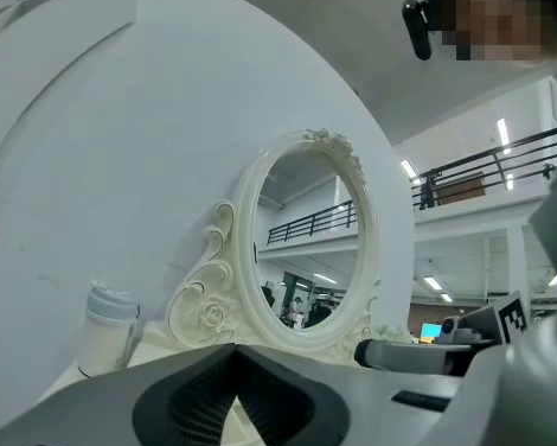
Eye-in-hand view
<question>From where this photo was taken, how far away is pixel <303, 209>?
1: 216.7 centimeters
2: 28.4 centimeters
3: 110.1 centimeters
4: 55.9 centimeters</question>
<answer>4</answer>
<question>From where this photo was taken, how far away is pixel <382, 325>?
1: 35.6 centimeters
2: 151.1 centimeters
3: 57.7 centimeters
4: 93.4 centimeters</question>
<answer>3</answer>
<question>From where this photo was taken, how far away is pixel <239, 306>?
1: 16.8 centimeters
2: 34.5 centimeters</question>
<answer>2</answer>
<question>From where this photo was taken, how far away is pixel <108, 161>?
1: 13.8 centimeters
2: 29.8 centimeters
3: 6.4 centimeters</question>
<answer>2</answer>
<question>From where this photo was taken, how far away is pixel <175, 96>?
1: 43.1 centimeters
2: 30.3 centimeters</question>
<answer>1</answer>
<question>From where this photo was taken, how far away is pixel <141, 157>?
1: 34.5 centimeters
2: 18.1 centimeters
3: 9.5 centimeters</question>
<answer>1</answer>
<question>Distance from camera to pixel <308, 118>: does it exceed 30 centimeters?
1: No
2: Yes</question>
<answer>2</answer>
